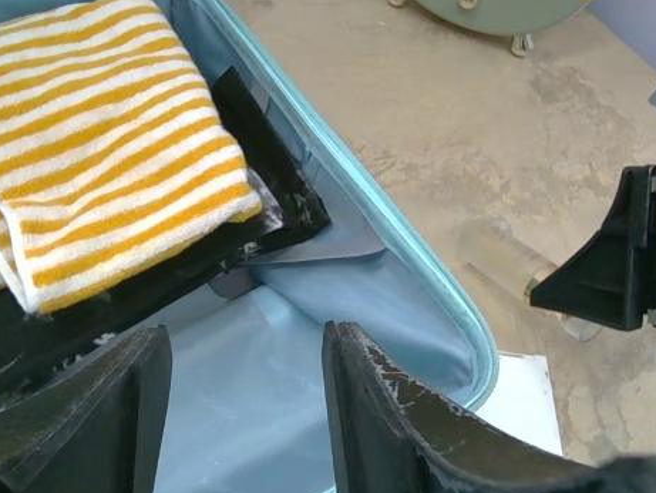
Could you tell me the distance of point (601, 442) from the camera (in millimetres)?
470

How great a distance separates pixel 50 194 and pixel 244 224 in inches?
4.55

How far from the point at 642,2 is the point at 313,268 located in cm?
60.6

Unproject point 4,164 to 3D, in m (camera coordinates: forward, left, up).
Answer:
(0.326, 0.181, 0.046)

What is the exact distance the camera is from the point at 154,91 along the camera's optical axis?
1.239ft

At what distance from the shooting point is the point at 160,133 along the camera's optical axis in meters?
0.362

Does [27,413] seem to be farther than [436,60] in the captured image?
No

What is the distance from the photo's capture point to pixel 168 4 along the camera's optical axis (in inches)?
19.48

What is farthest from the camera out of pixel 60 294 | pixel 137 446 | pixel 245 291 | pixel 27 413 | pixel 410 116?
pixel 410 116

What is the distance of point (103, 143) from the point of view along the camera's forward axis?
35.5 centimetres

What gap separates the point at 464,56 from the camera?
27.26 inches

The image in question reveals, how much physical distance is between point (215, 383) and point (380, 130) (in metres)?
0.311

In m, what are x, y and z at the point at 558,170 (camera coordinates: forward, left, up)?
(0.622, -0.227, 0.076)

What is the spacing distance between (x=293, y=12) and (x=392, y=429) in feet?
2.161

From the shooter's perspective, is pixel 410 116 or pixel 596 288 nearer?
pixel 596 288

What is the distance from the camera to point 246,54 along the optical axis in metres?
0.449

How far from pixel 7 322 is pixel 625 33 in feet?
2.599

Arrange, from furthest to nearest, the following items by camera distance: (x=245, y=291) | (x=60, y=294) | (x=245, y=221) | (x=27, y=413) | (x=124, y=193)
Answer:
(x=245, y=291) > (x=245, y=221) > (x=124, y=193) > (x=60, y=294) > (x=27, y=413)

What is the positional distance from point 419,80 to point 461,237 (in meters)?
0.198

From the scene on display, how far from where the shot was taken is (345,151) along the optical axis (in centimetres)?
40.6

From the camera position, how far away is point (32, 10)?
43.8 cm

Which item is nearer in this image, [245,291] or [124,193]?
[124,193]

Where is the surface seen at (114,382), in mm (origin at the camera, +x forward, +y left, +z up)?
(99, 35, -23)
